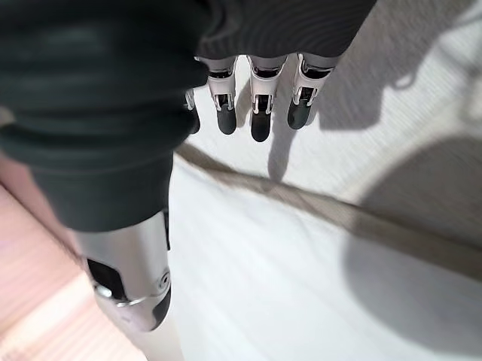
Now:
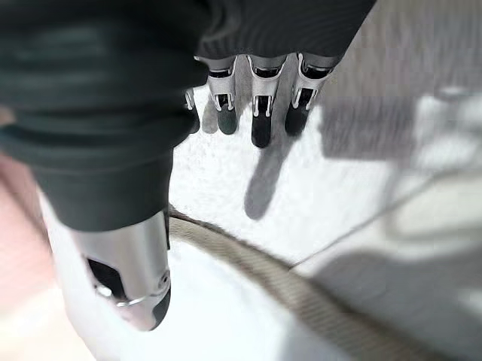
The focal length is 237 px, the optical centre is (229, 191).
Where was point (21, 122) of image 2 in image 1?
on the gripper
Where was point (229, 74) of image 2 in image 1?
on the gripper
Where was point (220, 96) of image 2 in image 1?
on the gripper
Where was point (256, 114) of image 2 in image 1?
on the gripper
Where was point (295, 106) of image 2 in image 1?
on the gripper
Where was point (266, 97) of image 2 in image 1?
on the gripper
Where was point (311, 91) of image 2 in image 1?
on the gripper
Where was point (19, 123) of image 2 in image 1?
on the gripper
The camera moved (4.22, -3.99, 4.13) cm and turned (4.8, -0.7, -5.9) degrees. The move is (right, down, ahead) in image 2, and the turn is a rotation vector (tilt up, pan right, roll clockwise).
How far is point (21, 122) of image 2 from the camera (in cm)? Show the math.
Same point in image 1: it moves with the camera, so can't triangulate
Depth ≈ 4.8 cm
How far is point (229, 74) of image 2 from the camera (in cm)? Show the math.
Same point in image 1: it moves with the camera, so can't triangulate
Depth ≈ 13.3 cm
